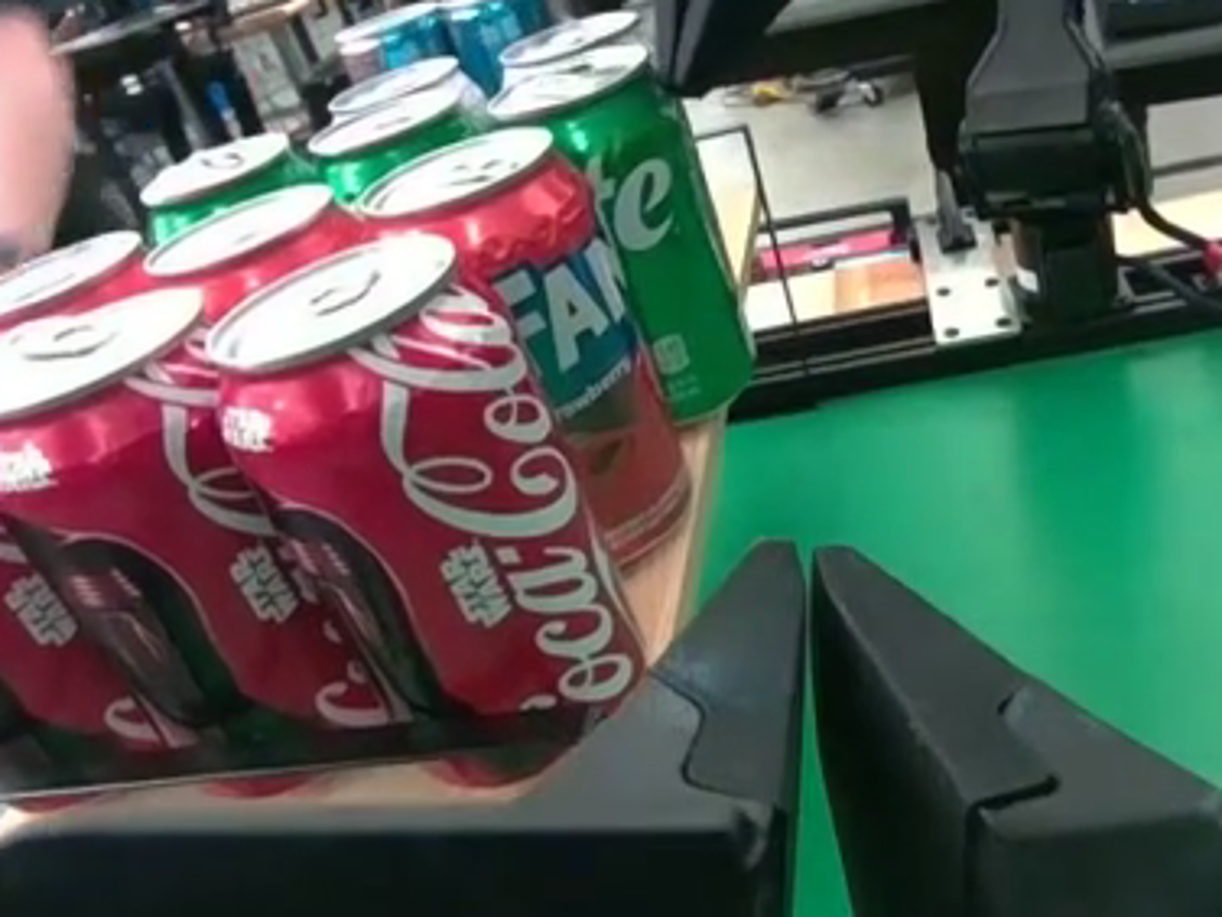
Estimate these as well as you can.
What's the real length of the red cola can at (391,430), longest dimension?
Options: 234 mm | 108 mm | 50 mm | 23 mm

108 mm

Quick check: width of the red cola can at (391,430)?
Options: 59 mm | 96 mm

59 mm

Checking: how far is the red cola can at (391,430) from my camera right now?
Options: 111 mm | 359 mm | 200 mm | 62 mm

200 mm

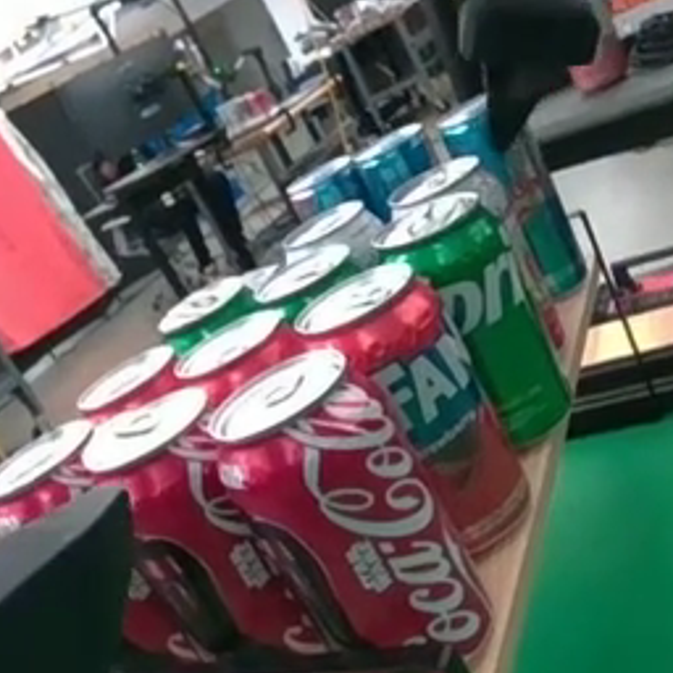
What's the real length of the red Coca-Cola can at (319,464), longest dimension?
Options: 47 mm | 109 mm | 72 mm

109 mm

Quick check: width of the red Coca-Cola can at (319,464)?
Options: 59 mm | 36 mm

59 mm

Checking: how far is the red Coca-Cola can at (319,464) from my camera right now?
Options: 492 mm | 883 mm | 274 mm | 1584 mm

274 mm

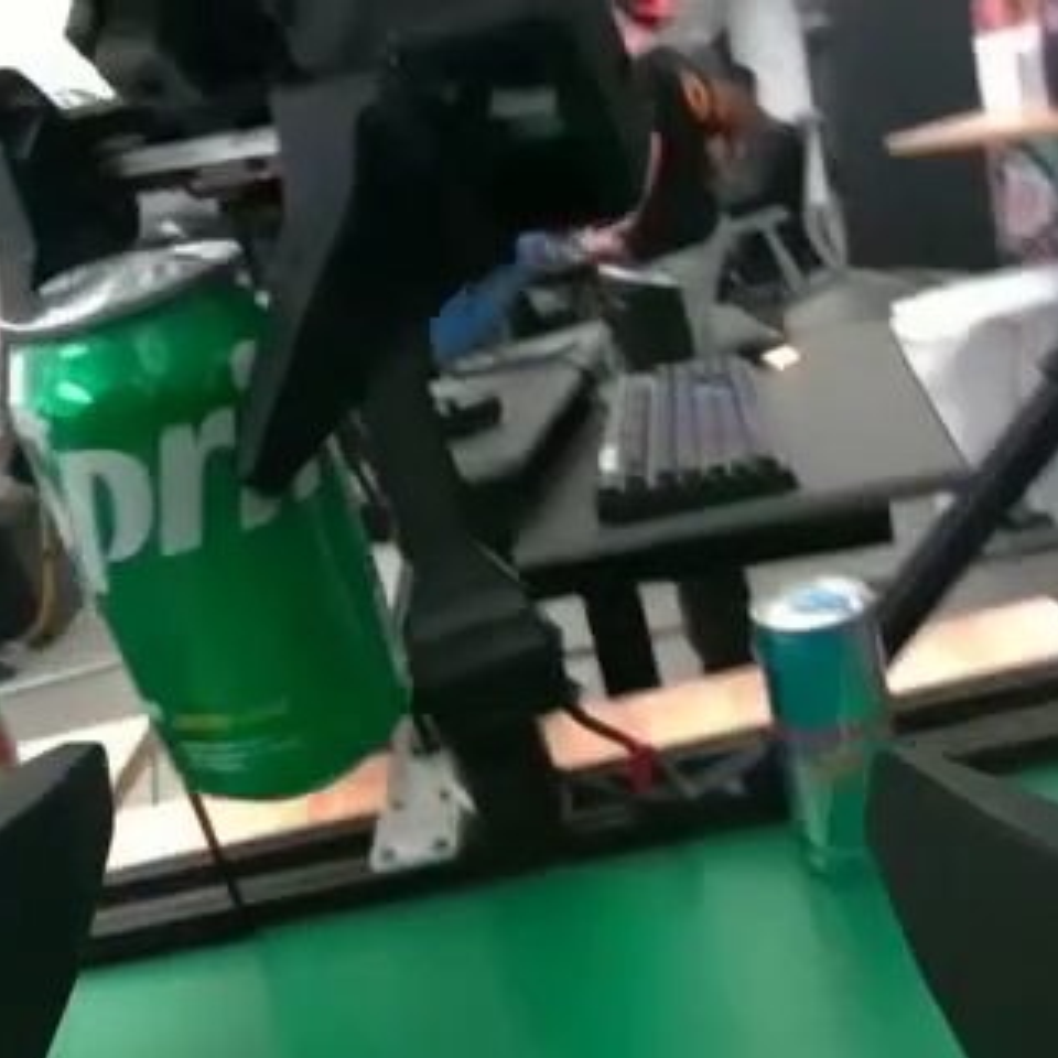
What's the real length of the green Sprite can at (229,576), longest dimension?
Options: 126 mm | 208 mm

126 mm

Quick check: width of the green Sprite can at (229,576)?
Options: 60 mm | 28 mm | 41 mm | 19 mm

60 mm

Checking: how far is the green Sprite can at (229,576) from my camera right now?
Options: 411 mm | 227 mm

227 mm

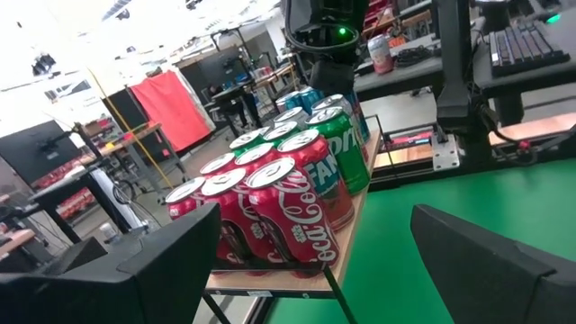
Checking: how far is the silver lid at (220,183) from my camera right now?
Options: 322 mm | 178 mm

322 mm

